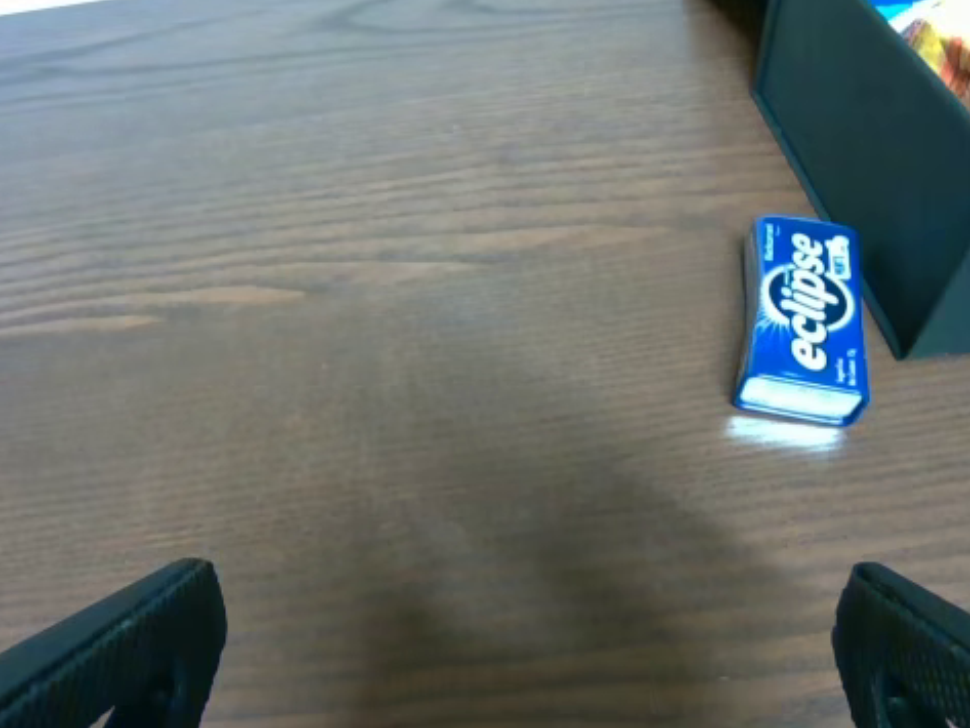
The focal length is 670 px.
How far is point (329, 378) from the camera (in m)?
0.251
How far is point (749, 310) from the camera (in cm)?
23.8
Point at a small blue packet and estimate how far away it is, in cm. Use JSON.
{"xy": [802, 378], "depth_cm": 21.0}
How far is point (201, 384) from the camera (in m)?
0.254
